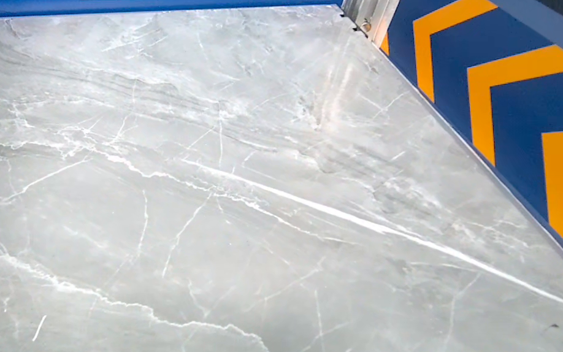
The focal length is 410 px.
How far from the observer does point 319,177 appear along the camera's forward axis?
0.28m

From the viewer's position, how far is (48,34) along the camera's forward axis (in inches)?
12.89

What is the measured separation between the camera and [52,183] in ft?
0.72

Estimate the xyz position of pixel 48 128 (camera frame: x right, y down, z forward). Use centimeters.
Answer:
(-15.7, -3.1, 25.1)

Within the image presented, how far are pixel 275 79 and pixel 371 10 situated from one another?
200mm

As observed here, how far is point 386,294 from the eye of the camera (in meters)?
0.23

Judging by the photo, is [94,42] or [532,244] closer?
[532,244]

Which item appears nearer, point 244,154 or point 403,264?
point 403,264

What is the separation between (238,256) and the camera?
0.738 feet

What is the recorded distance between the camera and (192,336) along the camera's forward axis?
18.7 centimetres

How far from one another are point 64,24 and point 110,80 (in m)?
0.10

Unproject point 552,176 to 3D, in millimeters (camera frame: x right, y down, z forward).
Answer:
(182, 1, 362)

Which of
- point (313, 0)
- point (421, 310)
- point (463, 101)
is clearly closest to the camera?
point (421, 310)

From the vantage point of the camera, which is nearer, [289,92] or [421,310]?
[421,310]

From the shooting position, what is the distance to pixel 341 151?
1.010 ft

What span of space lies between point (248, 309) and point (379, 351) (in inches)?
2.42

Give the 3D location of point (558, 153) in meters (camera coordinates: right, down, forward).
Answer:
(0.183, -0.015, 0.356)

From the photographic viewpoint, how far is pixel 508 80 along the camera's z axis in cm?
38.5

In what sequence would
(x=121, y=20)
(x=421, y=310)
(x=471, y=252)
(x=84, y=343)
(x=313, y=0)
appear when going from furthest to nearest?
(x=313, y=0), (x=121, y=20), (x=471, y=252), (x=421, y=310), (x=84, y=343)

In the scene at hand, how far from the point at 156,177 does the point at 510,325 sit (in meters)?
0.20

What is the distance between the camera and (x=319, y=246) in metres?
0.24

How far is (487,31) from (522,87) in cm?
5.5

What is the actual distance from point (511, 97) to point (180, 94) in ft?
0.84
